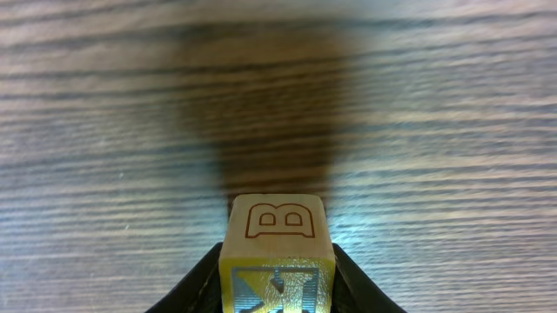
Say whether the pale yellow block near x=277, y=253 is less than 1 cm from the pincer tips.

No.

